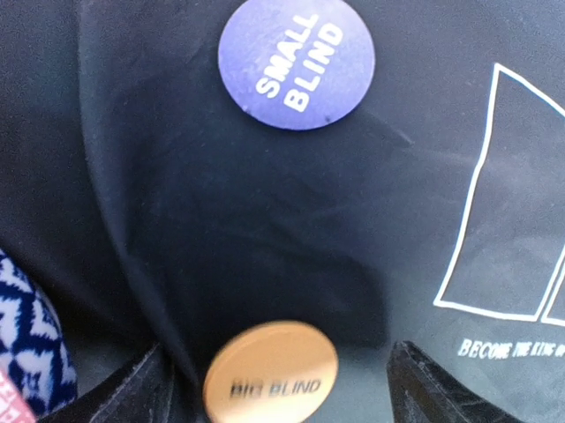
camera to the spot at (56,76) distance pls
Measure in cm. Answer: approximately 8.0 centimeters
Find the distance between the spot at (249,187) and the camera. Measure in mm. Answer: approximately 89 millimeters
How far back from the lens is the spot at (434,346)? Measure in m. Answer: approximately 0.100 meters
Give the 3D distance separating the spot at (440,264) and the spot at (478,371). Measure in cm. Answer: approximately 6.6 centimeters
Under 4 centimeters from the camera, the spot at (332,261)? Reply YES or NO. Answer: NO
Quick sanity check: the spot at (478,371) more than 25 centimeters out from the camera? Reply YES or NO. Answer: NO
